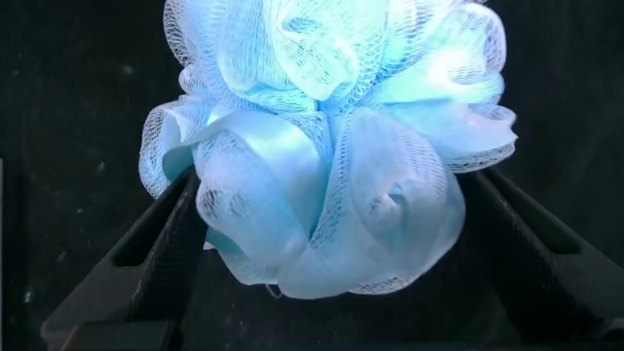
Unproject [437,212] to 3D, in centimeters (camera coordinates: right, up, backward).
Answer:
(3.2, -0.9, -7.8)

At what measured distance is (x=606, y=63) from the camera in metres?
0.24

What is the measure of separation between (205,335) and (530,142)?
9.33 inches

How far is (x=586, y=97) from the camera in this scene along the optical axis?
0.23m

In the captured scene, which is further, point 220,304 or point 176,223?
point 220,304

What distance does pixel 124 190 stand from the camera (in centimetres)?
15.4

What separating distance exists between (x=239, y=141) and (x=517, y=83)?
0.22m

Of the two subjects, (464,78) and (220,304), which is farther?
(220,304)

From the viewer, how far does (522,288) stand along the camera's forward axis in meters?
0.08

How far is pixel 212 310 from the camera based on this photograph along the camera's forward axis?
0.16 meters

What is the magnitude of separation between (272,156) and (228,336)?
125mm

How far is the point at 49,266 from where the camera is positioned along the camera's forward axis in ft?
0.47

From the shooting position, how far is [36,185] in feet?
0.48

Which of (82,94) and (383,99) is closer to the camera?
(383,99)

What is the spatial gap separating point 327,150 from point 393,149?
0.055 feet

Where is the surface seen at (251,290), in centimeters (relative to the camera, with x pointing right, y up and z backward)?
(-2.9, -6.0, -16.4)

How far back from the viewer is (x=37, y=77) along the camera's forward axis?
0.15m

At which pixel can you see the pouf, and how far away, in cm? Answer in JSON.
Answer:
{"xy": [323, 145], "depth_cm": 8.2}
